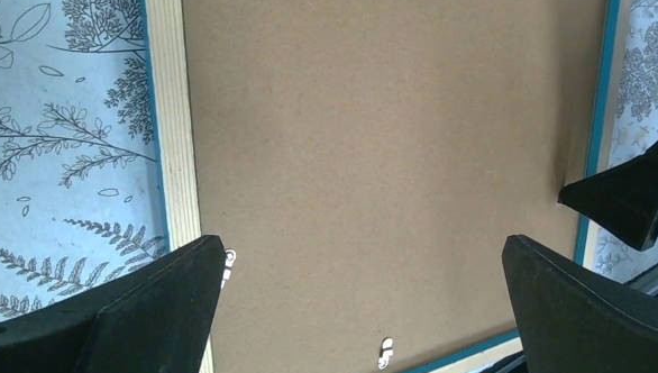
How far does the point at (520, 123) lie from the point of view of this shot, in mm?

Roughly 340 millimetres

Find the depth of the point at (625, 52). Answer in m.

Roughly 0.378 metres

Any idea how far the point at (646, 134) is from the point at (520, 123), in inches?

Roughly 6.8 inches

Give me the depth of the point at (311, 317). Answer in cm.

Roughly 30.9 centimetres

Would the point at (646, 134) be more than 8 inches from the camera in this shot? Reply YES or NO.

YES

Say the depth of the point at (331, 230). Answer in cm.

Roughly 29.7 centimetres

